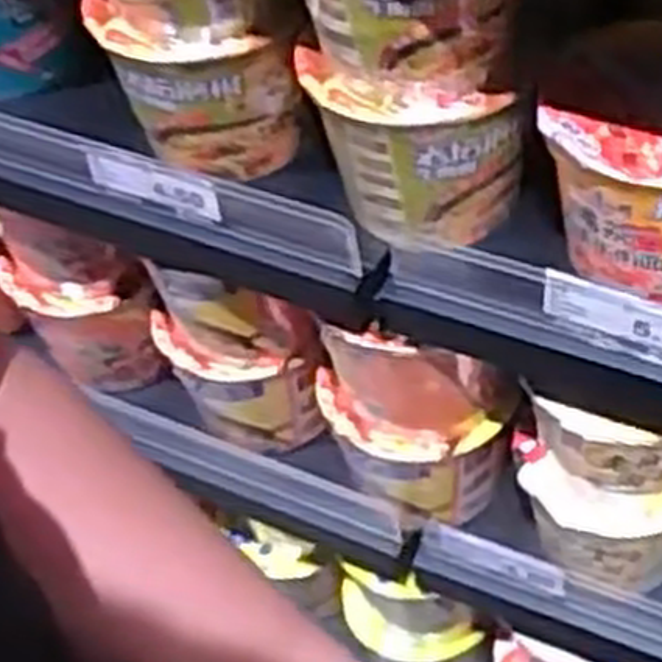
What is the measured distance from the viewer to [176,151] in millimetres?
709

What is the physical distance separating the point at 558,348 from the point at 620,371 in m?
0.035

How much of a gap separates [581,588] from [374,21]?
417mm

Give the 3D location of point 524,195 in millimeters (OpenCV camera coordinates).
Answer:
(110, -77, 669)

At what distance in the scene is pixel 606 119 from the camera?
0.565 meters

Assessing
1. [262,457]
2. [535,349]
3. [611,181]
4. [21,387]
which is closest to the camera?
[21,387]

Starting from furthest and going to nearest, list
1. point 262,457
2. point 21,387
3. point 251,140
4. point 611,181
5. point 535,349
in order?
point 262,457, point 251,140, point 535,349, point 611,181, point 21,387

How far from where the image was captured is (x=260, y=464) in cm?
86.8

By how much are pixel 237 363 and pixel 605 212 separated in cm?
33.2

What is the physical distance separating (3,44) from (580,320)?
0.404 metres

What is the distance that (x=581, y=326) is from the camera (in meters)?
0.606

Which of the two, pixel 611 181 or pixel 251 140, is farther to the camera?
pixel 251 140

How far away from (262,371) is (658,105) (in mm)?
357

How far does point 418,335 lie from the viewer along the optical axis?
66.7 cm

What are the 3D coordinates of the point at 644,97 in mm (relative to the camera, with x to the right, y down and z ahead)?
(158, -117, 576)

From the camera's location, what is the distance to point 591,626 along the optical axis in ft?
2.605

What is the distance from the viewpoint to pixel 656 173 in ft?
1.772

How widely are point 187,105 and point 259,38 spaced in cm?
5.9

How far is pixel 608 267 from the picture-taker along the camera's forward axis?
605 millimetres

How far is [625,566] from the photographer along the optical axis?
75.7 centimetres

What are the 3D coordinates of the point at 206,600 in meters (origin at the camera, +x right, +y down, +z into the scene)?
(-0.042, 0.094, 0.444)

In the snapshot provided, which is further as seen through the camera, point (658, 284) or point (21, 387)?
point (658, 284)
